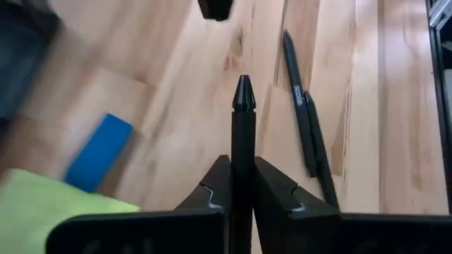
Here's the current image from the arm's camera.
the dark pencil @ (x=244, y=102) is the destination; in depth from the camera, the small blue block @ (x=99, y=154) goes closer
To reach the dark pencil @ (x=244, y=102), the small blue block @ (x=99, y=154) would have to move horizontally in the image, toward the right.
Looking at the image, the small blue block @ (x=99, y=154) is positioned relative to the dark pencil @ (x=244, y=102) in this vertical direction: down.
